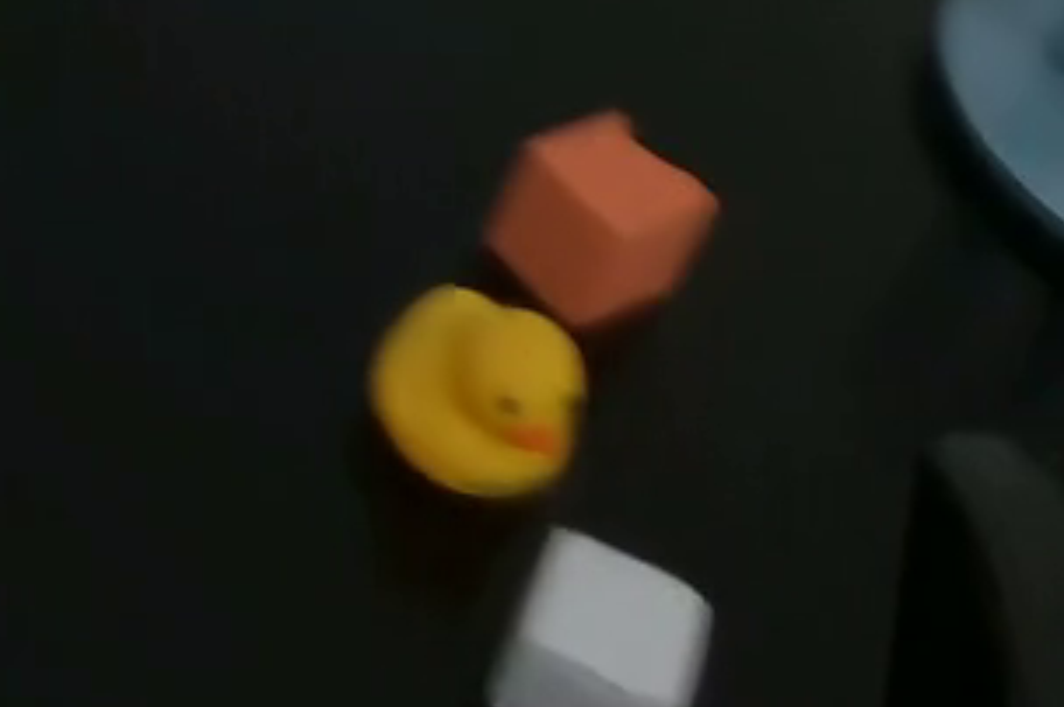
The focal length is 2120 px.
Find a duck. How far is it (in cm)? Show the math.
Pixel: (474, 376)
Opposite edges: (373, 360), (575, 428)
Span in pixels = √((575 - 373)² + (428 - 360)²) = 213 px
Actual span ≈ 5.4 cm
Depth = focal length · actual span / span in pixels = 2120 · 5.4 / 213 = 53.7 cm
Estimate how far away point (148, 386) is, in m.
0.53
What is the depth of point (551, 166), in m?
0.58
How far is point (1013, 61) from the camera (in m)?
0.73
